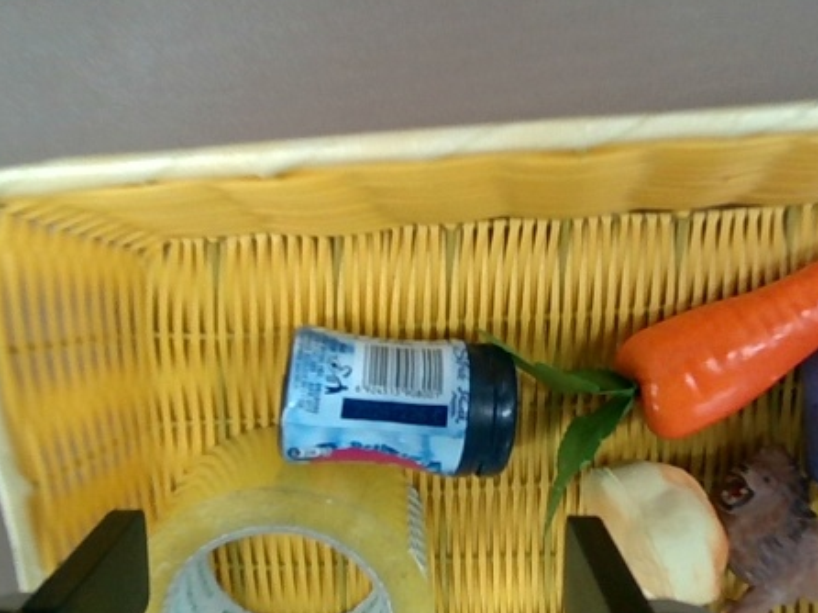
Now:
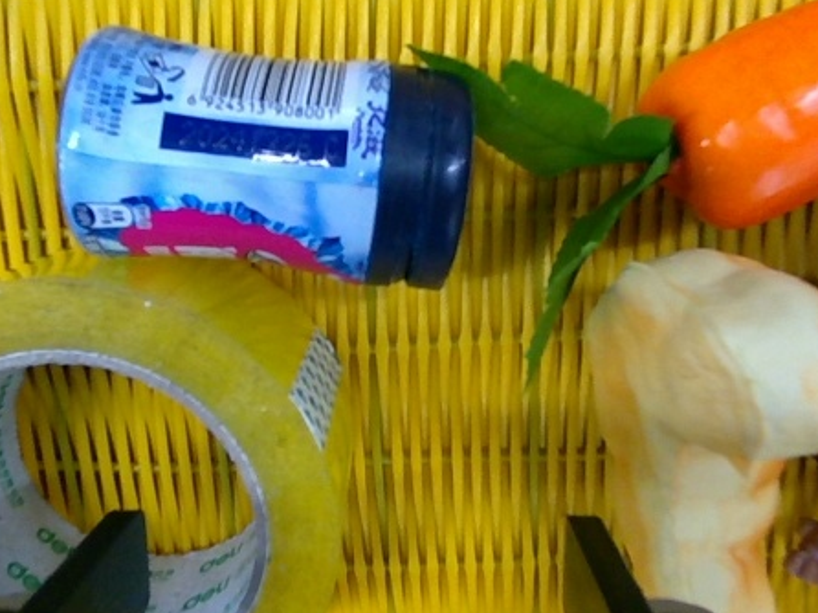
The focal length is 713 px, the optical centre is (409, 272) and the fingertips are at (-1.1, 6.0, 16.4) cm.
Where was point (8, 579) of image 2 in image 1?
out of view
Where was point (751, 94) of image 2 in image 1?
[679, 368]
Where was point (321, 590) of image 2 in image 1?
out of view
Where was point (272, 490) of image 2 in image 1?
[396, 603]
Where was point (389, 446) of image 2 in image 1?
[451, 552]
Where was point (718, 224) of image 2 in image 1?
[663, 437]
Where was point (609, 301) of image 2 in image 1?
[596, 490]
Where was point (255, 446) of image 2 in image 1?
[388, 579]
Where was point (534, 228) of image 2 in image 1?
[549, 415]
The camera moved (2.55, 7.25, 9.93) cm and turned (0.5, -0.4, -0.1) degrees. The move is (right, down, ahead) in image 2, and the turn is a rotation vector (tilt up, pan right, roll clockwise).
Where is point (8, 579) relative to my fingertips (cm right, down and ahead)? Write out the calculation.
Same point in image 1: out of view, so can't triangulate
Depth ≈ 17.4 cm
Right of the camera ≈ -9.9 cm
Down from the camera ≈ 7.6 cm
From the fingertips = (right, down, depth) − fingertips = (-9.9, 7.6, 17.4) − (-1.1, 6.0, 16.4) = (-8.8, 1.6, 1.0) cm
Would closing now pinch that exact spot? no
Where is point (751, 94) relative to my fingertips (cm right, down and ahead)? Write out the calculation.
Same point in image 1: (679, 368)
Lens distortion: small
Without the rotation = (679, 368) rotated by (-0.5, 0.4, 0.1) degrees = (685, 375)
Shift in y = 375 − 94 = 281 px
Pixels from centre = 375 − 272 = 103 px
Depth = (focal length × move down − pixels from centre × move ahead) / shift = (713 × 7.25 − 103 × 9.93) / 281 = (5169.25 − 1022.79) / 281 = 4146.46 / 281 = 14.8 cm
Right of the camera = (x − centre x) × depth / focal length = (751 − 409) × 14.8 / 713 = 7.1 cm
Down from the camera = (y − centre y) × depth / focal length = (94 − 272) × 14.8 / 713 = -3.7 cm
From the fingertips = (right, down, depth) − fingertips = (7.1, -3.7, 14.8) − (-1.1, 6.0, 16.4) = (8.2, -9.7, -1.6) cm
Would closing now pinch that exact spot? no
